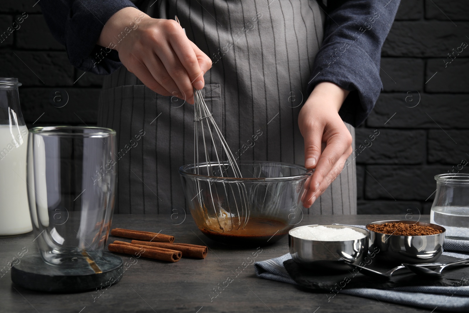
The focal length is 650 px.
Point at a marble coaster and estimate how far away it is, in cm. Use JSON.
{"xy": [66, 276], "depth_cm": 55.8}
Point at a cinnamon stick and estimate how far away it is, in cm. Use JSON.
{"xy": [179, 247], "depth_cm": 67.1}
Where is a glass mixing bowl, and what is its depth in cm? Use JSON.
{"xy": [246, 200], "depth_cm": 69.6}
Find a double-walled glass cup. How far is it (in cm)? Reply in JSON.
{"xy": [71, 192], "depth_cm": 56.0}
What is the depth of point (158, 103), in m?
0.95
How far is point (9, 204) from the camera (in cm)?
72.3
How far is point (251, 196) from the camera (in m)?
0.69
